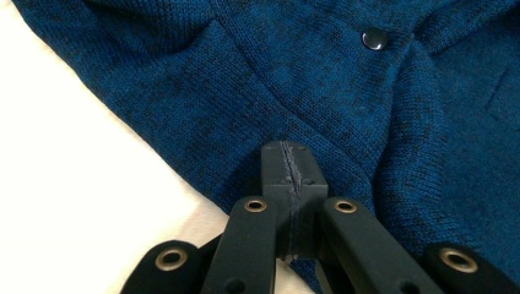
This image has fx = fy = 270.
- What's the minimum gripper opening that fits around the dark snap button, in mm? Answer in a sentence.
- To fit around the dark snap button, the fingers should spread 13 mm.
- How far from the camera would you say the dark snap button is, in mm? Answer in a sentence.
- The dark snap button lies at roughly 128 mm from the camera.
